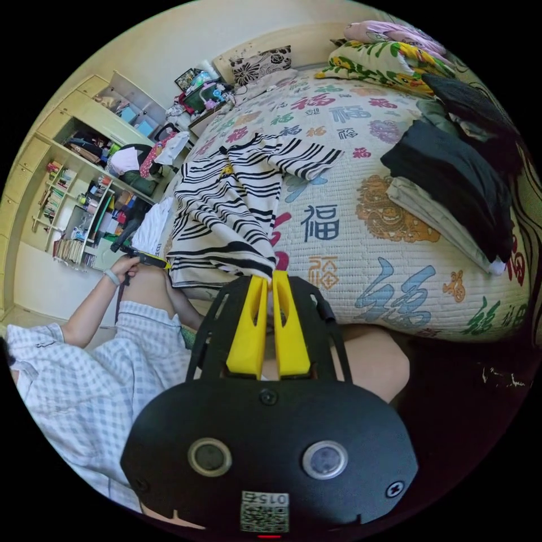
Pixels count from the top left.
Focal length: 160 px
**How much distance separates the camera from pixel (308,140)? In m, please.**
0.404m from the camera.

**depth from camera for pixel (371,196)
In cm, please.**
It's about 28.6cm away.

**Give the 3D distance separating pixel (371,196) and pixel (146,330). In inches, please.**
Just about 25.9in.

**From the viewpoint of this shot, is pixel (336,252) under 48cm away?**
Yep

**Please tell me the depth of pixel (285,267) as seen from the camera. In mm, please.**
That's 343mm.

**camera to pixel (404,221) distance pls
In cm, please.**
I'd estimate 24.7cm.

